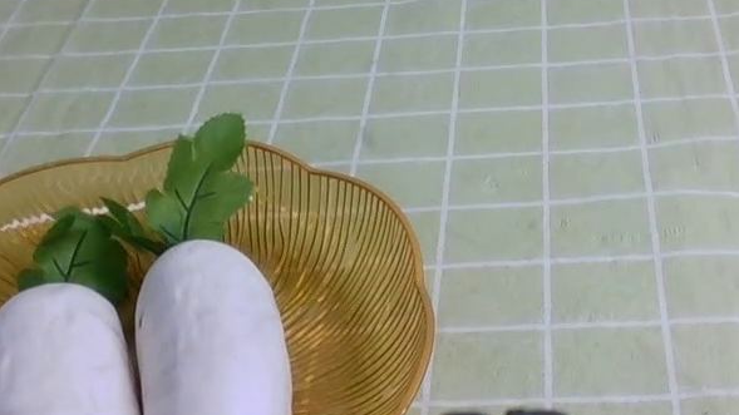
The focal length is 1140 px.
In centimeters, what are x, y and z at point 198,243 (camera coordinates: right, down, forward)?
(-6.7, 1.4, 45.6)

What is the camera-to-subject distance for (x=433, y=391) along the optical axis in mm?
447

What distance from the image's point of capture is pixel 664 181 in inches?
20.59

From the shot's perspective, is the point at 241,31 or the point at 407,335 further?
the point at 241,31

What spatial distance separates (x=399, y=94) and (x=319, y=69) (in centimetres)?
5.8

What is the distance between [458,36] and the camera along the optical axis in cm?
65.0

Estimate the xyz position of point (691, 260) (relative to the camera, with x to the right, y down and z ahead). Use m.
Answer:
(0.138, 0.023, 0.480)

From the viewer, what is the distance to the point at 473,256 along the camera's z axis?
1.653 feet

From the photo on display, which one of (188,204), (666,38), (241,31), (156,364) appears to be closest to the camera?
(156,364)

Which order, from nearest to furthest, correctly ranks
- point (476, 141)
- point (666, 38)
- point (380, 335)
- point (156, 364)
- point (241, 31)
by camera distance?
point (156, 364) → point (380, 335) → point (476, 141) → point (666, 38) → point (241, 31)

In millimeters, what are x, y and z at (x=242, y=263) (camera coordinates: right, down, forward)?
(-49, 22, 452)

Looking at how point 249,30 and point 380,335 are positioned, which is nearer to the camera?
point 380,335

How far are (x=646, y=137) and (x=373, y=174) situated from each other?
0.136m

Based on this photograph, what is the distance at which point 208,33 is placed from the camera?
0.695 metres

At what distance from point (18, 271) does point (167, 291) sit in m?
0.104

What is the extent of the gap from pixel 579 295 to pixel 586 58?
18.5cm

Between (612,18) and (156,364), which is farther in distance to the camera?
(612,18)

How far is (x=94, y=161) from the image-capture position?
0.529 m

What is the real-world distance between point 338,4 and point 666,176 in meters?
0.260

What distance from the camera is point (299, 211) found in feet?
1.651

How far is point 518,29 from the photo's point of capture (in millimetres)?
645

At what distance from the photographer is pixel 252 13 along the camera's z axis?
2.317 ft

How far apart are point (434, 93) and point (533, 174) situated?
0.093 meters
